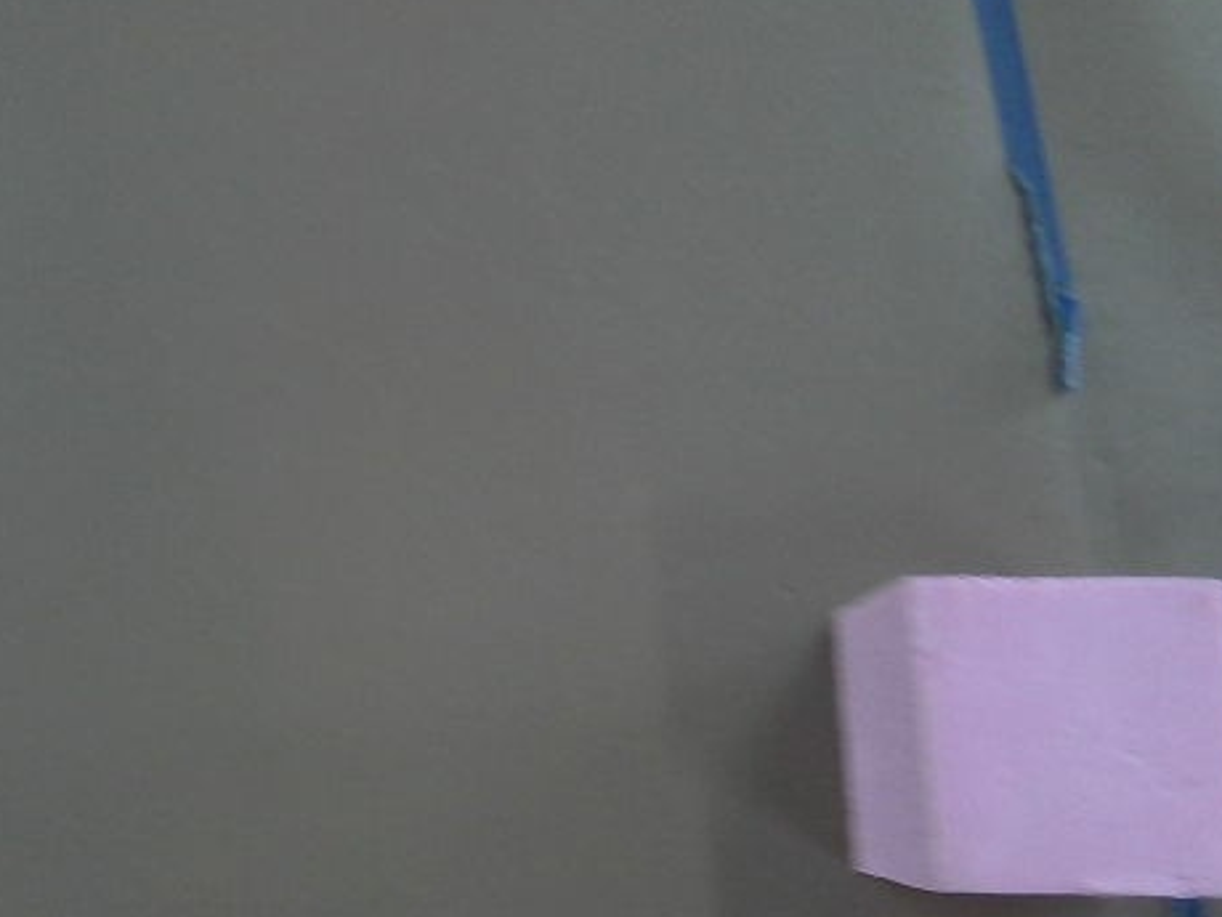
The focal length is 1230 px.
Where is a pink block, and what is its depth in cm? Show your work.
Pixel: (1047, 732)
Endpoints: (1053, 578), (1053, 894)
Size in the image = 894 - 578 = 316 px
Physical size ~ 6.3 cm
Distance from the camera = focal length * physical size / size in the image = 1230 * 6.3 / 316 = 24.5 cm
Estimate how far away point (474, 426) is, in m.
0.32
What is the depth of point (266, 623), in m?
0.31
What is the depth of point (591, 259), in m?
0.32
